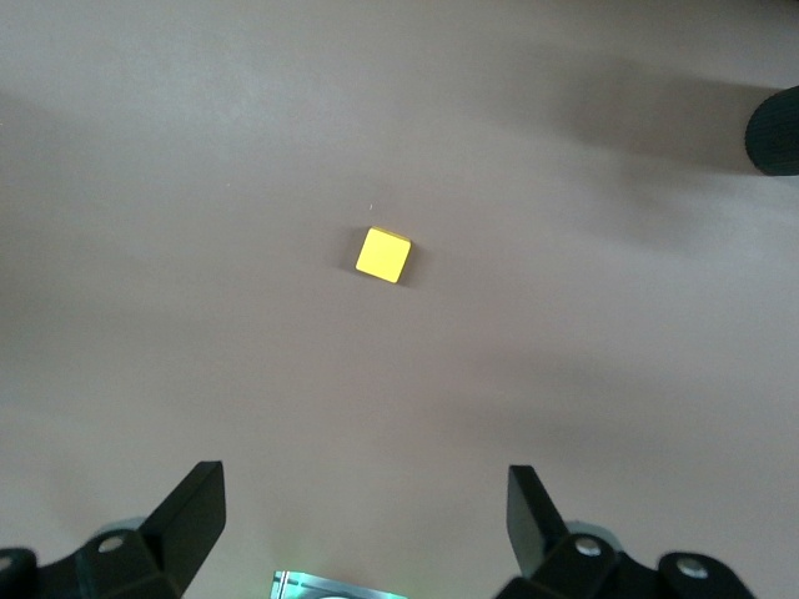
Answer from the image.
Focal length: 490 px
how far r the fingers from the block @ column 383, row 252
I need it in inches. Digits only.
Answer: 15.6
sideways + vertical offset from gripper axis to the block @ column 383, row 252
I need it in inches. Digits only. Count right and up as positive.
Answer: [-0.3, 2.7]
